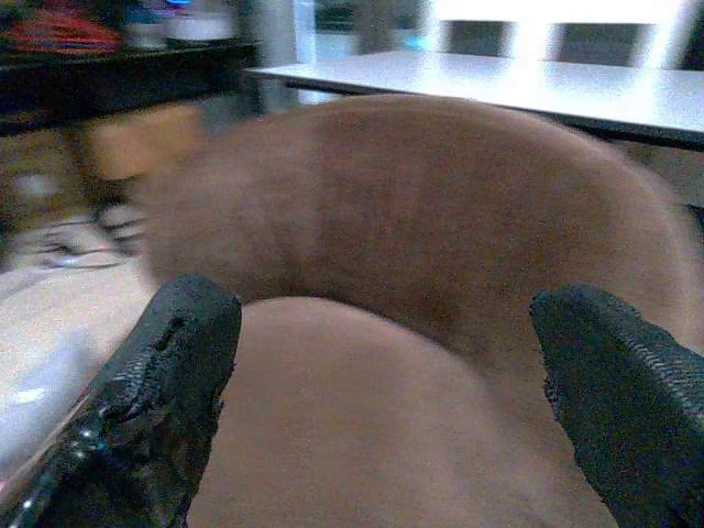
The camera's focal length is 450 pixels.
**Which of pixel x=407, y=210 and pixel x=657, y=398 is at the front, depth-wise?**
pixel x=657, y=398

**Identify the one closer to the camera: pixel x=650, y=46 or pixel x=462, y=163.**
pixel x=462, y=163

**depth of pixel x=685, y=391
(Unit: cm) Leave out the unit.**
6.2

